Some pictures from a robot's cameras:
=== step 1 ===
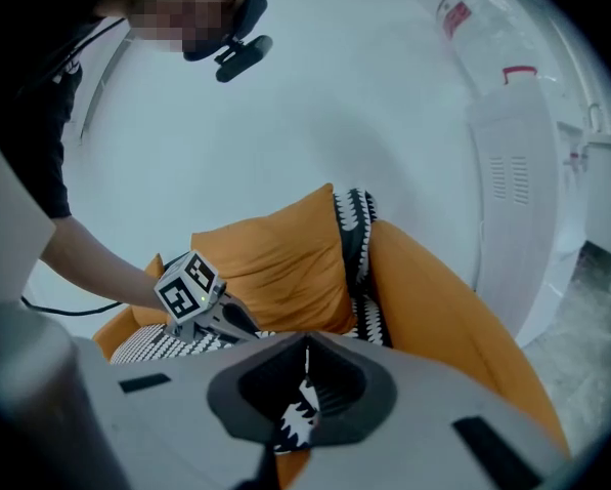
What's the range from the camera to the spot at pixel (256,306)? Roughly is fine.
~36 centimetres.
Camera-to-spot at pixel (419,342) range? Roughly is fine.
~12 centimetres.
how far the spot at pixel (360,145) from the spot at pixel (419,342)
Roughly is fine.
~51 centimetres.
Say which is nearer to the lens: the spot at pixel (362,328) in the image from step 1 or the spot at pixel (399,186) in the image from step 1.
The spot at pixel (362,328) in the image from step 1.
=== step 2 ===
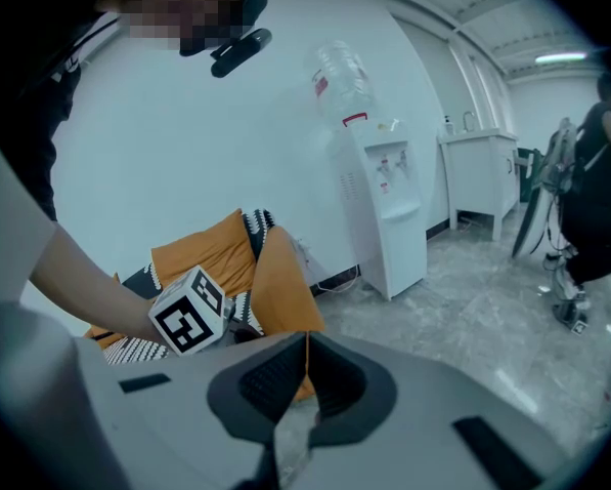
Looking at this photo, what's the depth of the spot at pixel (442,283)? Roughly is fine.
~65 centimetres.
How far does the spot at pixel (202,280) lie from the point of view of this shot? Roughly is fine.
~17 centimetres.
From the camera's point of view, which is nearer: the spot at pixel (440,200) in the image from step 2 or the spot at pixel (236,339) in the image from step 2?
The spot at pixel (236,339) in the image from step 2.
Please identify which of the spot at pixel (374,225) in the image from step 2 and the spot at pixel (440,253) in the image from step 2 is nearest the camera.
The spot at pixel (374,225) in the image from step 2.
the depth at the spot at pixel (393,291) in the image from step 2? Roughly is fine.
~70 centimetres.
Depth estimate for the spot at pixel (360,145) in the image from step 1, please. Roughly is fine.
~42 centimetres.
